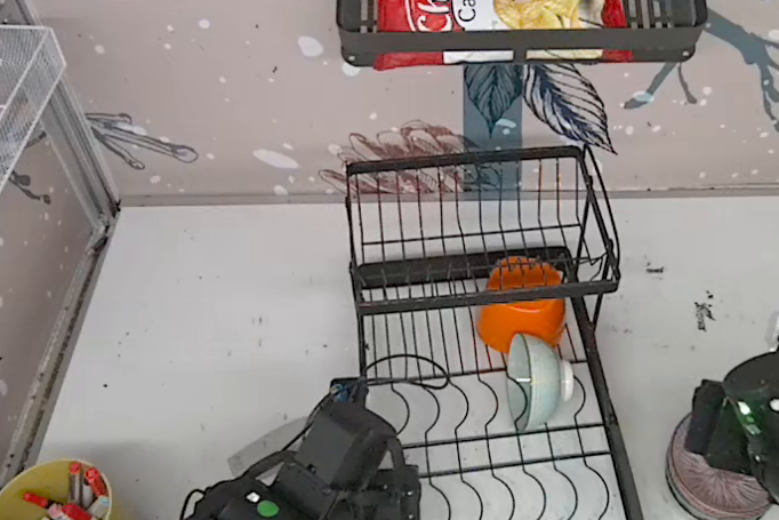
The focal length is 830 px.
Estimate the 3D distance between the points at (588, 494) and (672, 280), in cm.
34.9
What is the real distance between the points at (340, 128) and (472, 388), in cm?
42.7
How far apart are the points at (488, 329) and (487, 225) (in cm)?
15.0
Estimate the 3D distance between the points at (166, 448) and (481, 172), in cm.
58.8
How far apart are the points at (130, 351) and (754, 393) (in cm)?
80.5
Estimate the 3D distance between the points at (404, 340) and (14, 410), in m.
0.51
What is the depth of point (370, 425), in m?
0.67
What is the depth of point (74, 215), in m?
1.22
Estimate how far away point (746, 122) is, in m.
1.19
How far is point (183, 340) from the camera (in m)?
1.07
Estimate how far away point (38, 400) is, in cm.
107.4
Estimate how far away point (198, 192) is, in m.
1.27
